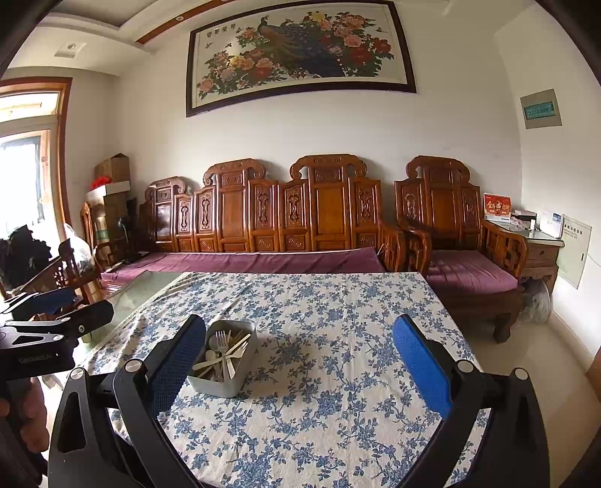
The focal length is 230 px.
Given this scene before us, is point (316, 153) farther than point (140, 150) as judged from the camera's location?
No

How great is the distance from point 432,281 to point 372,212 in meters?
0.673

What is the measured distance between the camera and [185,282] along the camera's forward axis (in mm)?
916

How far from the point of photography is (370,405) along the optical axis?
0.351 m

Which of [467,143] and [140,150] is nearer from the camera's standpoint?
[467,143]

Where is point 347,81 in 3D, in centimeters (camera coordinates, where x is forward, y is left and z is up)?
(126.4, -33.8, 120.6)

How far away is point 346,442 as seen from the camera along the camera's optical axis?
0.282m

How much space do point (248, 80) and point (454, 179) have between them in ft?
5.512

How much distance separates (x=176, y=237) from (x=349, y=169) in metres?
1.460

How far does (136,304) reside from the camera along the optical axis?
0.740 metres

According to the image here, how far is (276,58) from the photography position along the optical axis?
1.270 m

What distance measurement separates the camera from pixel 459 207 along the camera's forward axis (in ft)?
4.331

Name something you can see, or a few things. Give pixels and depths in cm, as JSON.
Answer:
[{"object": "grey metal tin", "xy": [221, 386], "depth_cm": 37.0}, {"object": "blue-flowered tablecloth", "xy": [319, 375], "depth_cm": 44.3}]

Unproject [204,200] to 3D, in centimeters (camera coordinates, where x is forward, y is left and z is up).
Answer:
(167.2, 73.7, 41.6)

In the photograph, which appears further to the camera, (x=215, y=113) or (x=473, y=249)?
(x=215, y=113)

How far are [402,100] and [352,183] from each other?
74.8 cm

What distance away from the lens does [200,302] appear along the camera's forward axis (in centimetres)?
76.5

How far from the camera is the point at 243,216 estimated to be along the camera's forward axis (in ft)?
5.322
